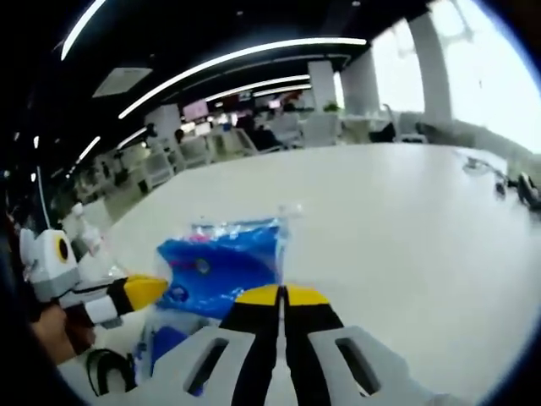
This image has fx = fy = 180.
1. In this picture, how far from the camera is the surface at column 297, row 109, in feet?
16.2 ft.
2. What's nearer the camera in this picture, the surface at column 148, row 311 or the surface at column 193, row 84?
The surface at column 148, row 311.
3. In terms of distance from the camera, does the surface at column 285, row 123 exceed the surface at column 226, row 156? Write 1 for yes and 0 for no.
0
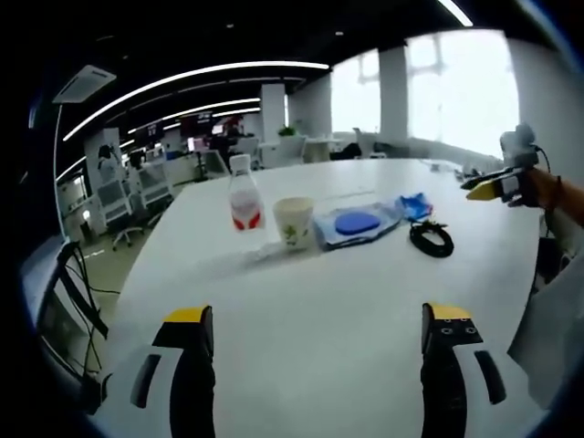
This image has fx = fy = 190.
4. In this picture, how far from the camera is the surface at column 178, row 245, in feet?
1.2 ft.
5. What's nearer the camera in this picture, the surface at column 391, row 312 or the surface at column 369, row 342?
The surface at column 369, row 342.
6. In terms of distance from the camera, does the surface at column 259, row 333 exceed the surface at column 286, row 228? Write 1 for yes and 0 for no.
0
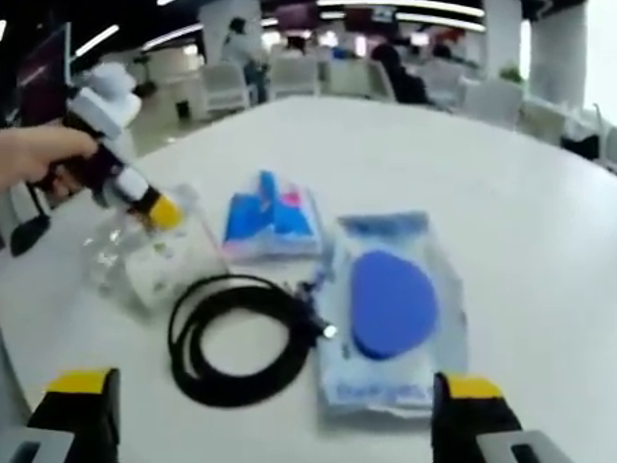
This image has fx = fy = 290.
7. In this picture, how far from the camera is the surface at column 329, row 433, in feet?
0.5 ft.
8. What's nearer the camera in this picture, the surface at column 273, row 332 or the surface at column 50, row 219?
The surface at column 273, row 332.
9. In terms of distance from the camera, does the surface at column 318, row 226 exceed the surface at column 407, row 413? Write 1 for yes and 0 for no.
1
